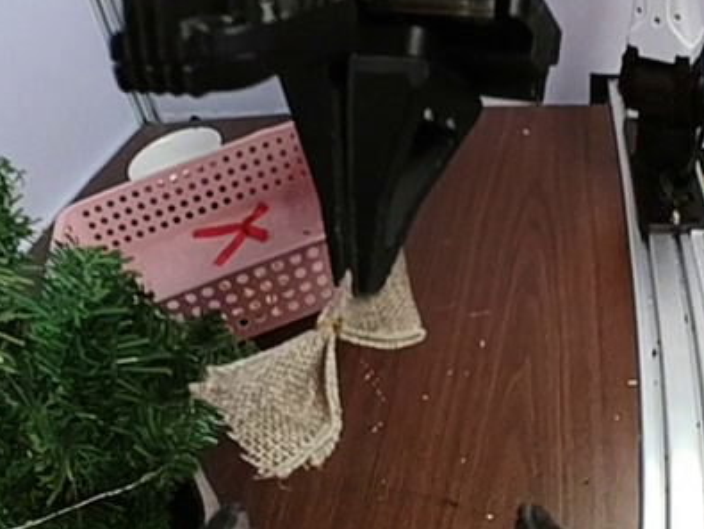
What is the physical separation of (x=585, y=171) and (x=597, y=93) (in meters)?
0.224

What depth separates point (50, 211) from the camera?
78.3 centimetres

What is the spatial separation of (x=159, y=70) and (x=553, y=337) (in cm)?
40.3

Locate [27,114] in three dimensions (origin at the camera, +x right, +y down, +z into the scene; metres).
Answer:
(-0.450, -0.199, 0.729)

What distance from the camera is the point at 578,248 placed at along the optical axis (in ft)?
1.670

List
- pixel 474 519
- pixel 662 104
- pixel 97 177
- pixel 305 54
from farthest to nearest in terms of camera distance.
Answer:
pixel 97 177 > pixel 662 104 > pixel 474 519 > pixel 305 54

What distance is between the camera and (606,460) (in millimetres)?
358

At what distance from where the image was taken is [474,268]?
52.0 cm

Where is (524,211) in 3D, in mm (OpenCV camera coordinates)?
(167, -51, 563)

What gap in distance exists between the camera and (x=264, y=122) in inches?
33.21

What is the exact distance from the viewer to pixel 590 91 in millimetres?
745

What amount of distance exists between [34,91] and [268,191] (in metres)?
0.394

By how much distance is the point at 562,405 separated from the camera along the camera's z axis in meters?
0.398

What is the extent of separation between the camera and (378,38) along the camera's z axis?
0.524 ft

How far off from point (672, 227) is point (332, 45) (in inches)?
18.45

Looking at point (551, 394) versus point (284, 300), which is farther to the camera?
point (284, 300)

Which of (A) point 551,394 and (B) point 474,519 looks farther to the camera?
(A) point 551,394

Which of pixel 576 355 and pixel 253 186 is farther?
pixel 253 186

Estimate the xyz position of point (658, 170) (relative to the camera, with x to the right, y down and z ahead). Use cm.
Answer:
(29.9, -8.9, 52.9)

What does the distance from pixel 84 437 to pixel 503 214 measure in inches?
17.58

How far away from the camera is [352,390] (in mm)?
451

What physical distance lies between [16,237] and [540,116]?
24.32 inches

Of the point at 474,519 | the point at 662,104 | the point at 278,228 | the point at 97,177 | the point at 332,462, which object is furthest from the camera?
the point at 97,177
